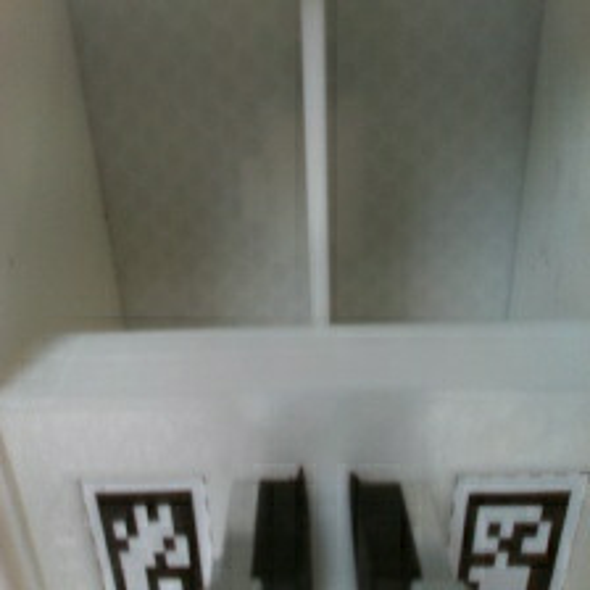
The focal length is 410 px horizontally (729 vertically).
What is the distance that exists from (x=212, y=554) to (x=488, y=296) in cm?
9.8

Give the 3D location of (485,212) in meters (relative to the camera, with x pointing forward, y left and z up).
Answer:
(0.124, -0.055, 0.013)

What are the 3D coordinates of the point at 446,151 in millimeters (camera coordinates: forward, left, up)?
(119, -42, 22)

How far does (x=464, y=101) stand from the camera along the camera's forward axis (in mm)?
115

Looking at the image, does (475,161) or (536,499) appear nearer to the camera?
(536,499)

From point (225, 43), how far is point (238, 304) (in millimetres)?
45

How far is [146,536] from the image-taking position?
7.5 centimetres

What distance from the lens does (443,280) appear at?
0.130m

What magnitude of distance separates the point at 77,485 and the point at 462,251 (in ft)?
0.352

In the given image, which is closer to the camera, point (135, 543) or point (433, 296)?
point (135, 543)

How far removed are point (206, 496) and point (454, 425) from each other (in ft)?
0.137

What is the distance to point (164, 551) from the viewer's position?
0.248 feet

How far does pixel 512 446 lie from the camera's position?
6.7 centimetres

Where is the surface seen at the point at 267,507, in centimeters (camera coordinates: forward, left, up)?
(6.7, 0.5, -2.0)

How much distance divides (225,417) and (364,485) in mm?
24

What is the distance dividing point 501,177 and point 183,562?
103mm

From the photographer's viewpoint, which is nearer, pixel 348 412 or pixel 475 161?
pixel 348 412

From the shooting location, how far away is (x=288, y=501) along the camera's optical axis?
0.221 feet

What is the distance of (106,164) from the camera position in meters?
0.119

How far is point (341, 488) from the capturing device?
0.070 m

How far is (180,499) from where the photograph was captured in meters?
0.072
